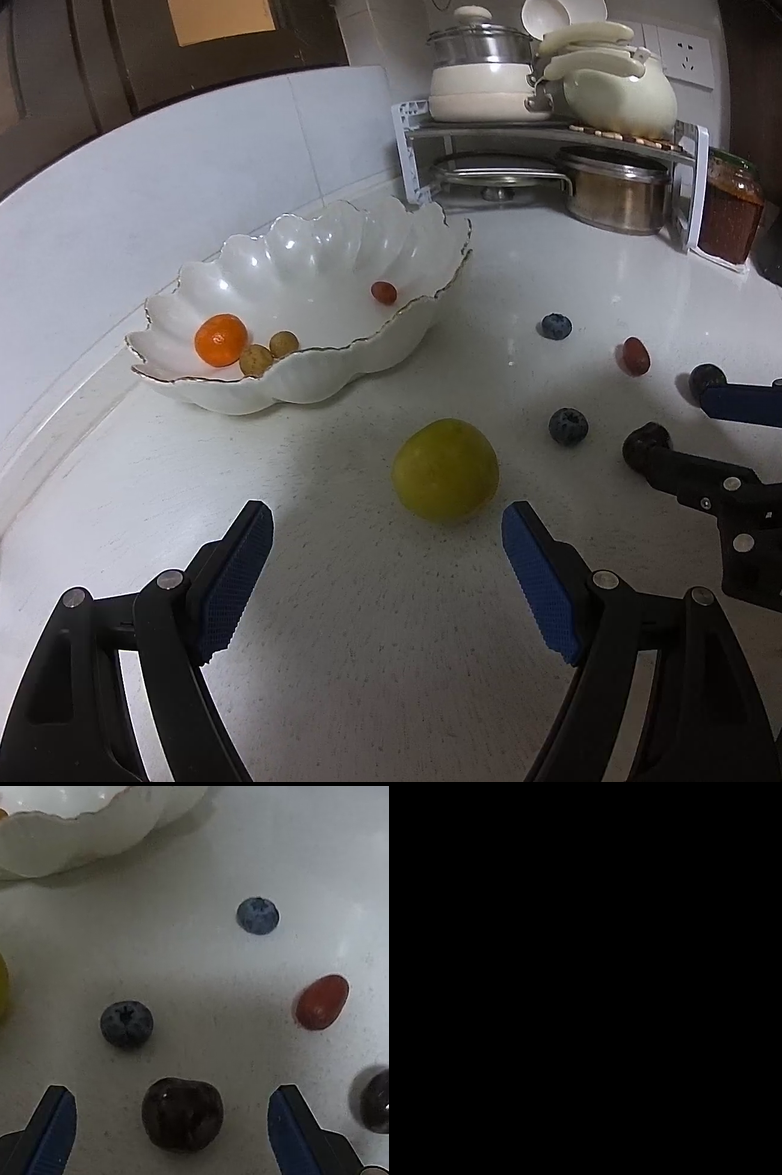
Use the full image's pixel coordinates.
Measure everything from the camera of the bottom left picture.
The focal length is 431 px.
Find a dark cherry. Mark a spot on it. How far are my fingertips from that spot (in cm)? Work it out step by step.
Where the fingertips would meet: pixel (175, 1097), depth ≈ 12.9 cm
Dark cherry: pixel (182, 1114), depth ≈ 14.2 cm
Forward = object depth − fingertip depth = 14.2 − 12.9 = 1.3 cm
Right of the fingertips ≈ 0.2 cm
Down from the fingertips ≈ 1.0 cm
Distance = √(forward² + right² + down²) = √(1.3² + 0.2² + 1.0²) = 1.7 cm
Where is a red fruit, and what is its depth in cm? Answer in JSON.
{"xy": [321, 1002], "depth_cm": 18.1}
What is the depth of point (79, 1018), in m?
0.195
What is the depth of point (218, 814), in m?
0.320
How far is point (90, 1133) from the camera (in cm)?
15.8
